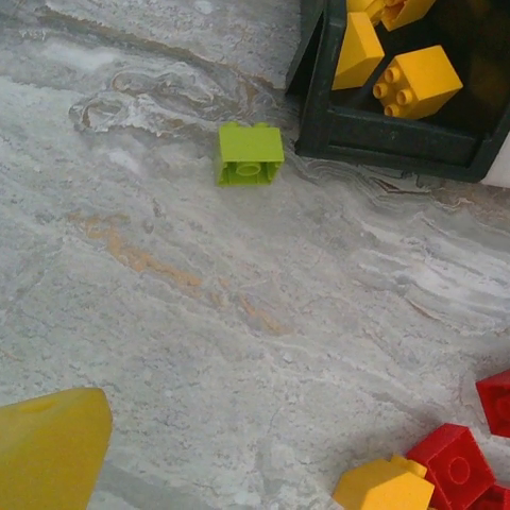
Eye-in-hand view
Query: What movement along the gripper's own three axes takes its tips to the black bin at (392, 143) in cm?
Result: right: 4.2, up: 2.8, forward: 16.8
